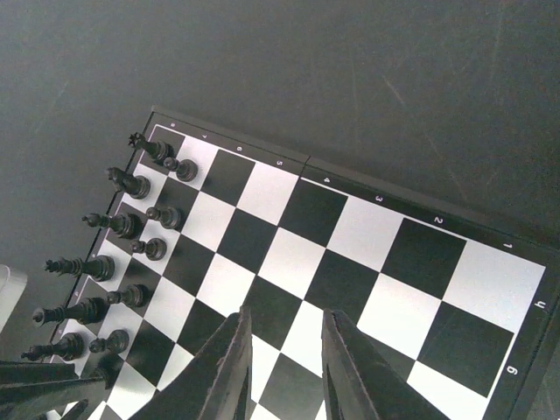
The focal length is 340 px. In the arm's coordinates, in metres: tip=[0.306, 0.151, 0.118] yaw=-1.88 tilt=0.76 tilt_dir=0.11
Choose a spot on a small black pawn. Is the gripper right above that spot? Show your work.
Small black pawn: at (185, 168)
Spot straight below the gripper: (349, 311)
Offset right in the image ≈ -0.103 m
Offset up in the image ≈ 0.090 m
Image right, in the arm's axes = (cos(yaw), sin(yaw)) = (cos(-1.88), sin(-1.88)) = (-0.304, -0.953)
Image up, in the arm's axes = (-sin(yaw), cos(yaw)) = (0.953, -0.304)
Move = offset right · image right + offset up · image up = -0.103 · (-0.304, -0.953) + 0.090 · (0.953, -0.304) = (0.117, 0.071) m
Target = tip + move = (0.306, 0.151) + (0.117, 0.071) = (0.423, 0.222) m
Length of the move = √(0.117² + 0.071²) = 0.137 m
Lined up (within 0.02 m)? 0.137 ≥ 0.02, so no
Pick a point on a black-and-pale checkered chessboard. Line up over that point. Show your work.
Black-and-pale checkered chessboard: at (284, 238)
Spot straight below the gripper: (349, 311)
Offset right in the image ≈ -0.036 m
Offset up in the image ≈ 0.041 m
Image right, in the arm's axes = (cos(yaw), sin(yaw)) = (cos(-1.88), sin(-1.88)) = (-0.304, -0.953)
Image up, in the arm's axes = (-sin(yaw), cos(yaw)) = (0.953, -0.304)
Move = offset right · image right + offset up · image up = -0.036 · (-0.304, -0.953) + 0.041 · (0.953, -0.304) = (0.050, 0.022) m
Target = tip + move = (0.306, 0.151) + (0.050, 0.022) = (0.356, 0.173) m
Length of the move = √(0.050² + 0.022²) = 0.055 m
Lined up before the move (within 0.02 m)? 0.055 ≥ 0.02, so no
